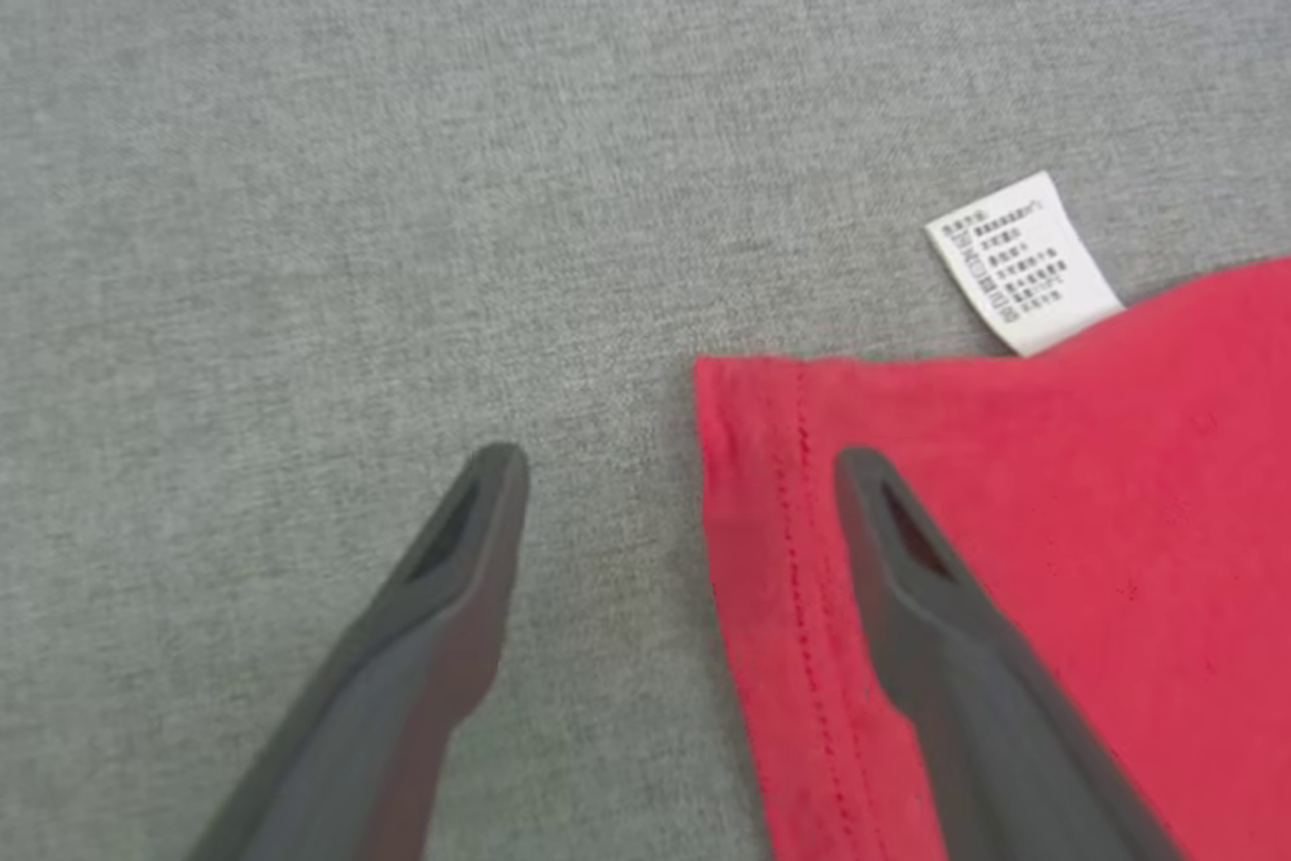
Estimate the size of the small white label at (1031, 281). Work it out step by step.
True size: about 2.8 cm
Edges: (985, 198), (1062, 337)
Size in the image = sqrt((1062 - 985)^2 + (337 - 198)^2) = 159 px
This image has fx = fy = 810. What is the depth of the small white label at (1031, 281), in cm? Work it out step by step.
Depth = focal length * true size / size in the image = 810 * 2.8 / 159 = 14.3 cm
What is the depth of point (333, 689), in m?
0.067
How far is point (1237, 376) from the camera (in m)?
0.144
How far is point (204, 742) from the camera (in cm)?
11.8
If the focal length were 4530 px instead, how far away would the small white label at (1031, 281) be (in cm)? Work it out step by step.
Depth = focal length * true size / size in the image = 4530 * 2.8 / 159 = 79.8 cm
